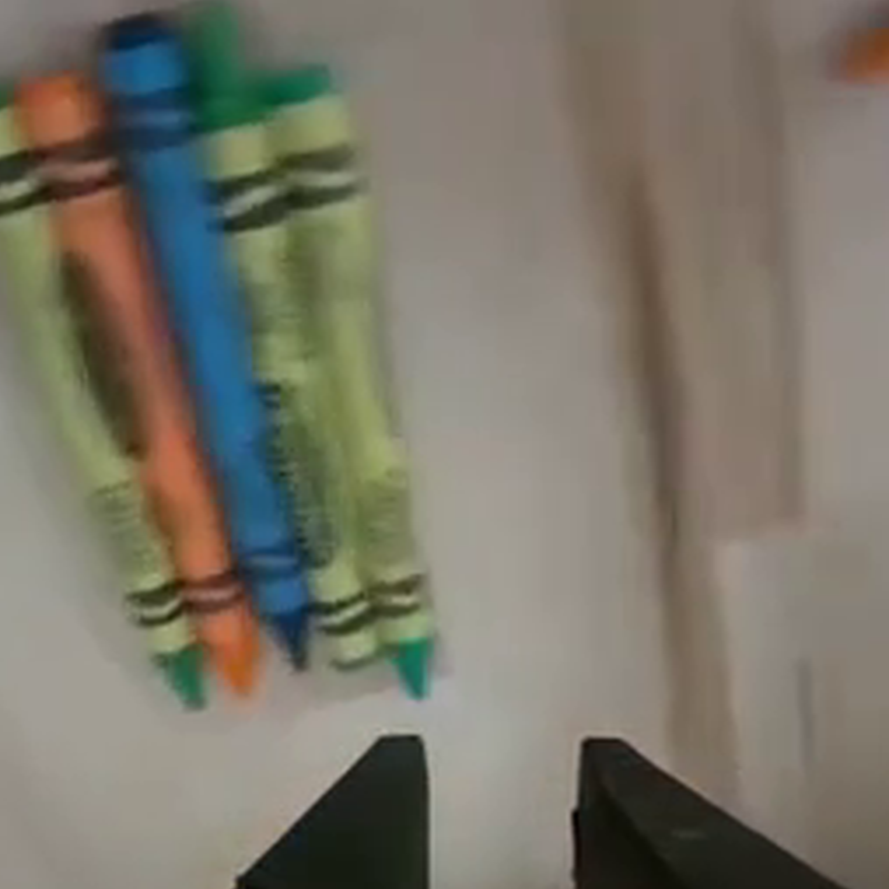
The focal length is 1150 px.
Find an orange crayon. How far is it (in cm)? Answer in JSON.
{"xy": [57, 103], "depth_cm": 13.1}
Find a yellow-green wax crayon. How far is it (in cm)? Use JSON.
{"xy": [229, 110], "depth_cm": 13.3}
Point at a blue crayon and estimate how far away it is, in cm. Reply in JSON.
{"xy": [145, 68], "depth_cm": 12.9}
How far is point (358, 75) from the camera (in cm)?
13.6
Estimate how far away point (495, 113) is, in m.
0.14
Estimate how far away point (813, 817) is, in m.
0.21
